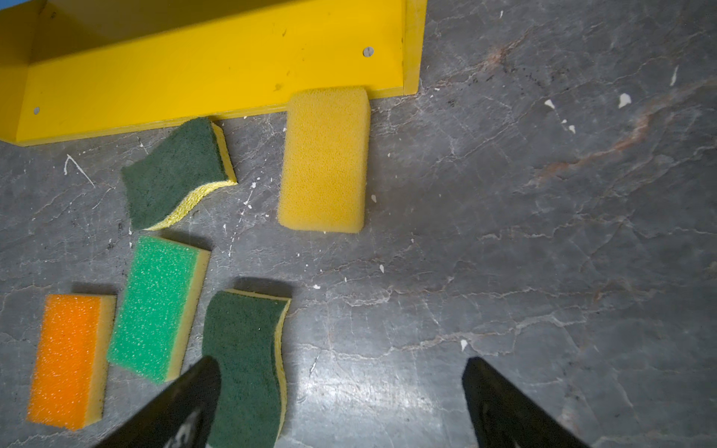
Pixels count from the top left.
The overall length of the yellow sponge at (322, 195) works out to 11 centimeters.
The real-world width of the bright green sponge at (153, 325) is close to 7 centimeters.
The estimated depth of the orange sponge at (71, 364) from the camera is 25 centimeters.
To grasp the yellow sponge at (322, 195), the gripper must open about 7 centimeters.
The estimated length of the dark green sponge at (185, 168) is 11 centimeters.
